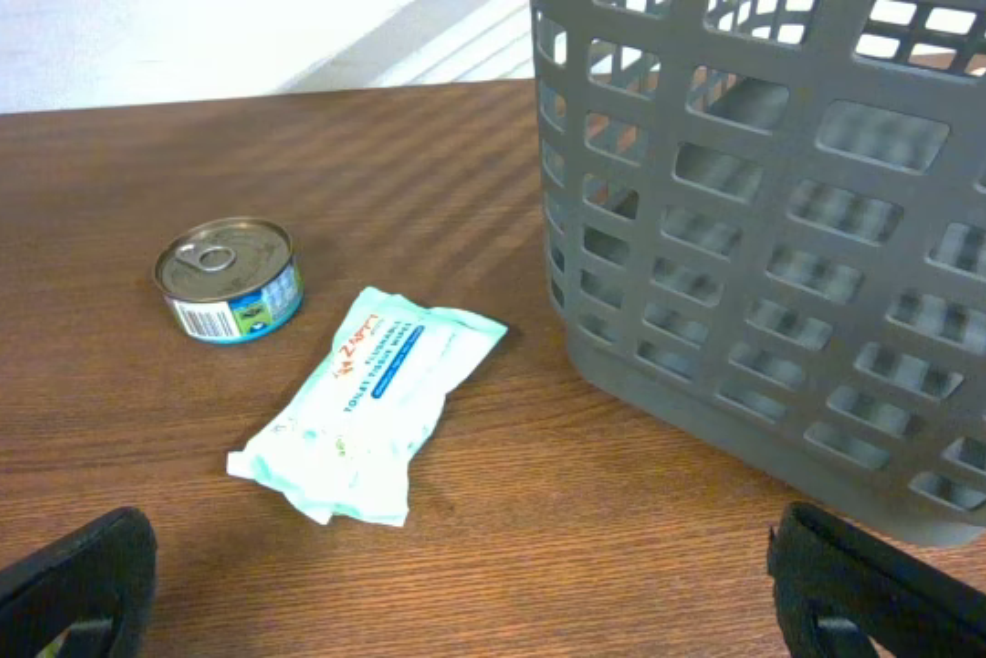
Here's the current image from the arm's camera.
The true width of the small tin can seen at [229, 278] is 0.07m.
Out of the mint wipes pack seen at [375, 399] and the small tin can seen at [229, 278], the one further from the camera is the small tin can.
